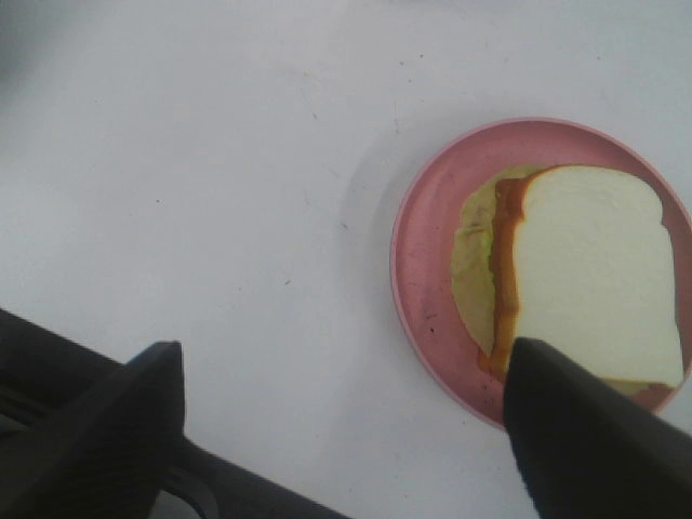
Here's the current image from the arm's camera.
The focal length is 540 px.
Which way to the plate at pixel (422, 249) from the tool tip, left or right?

right

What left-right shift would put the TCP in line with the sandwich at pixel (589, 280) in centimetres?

14.6 cm to the right

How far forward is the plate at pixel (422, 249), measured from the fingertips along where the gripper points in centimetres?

about 23.0 cm

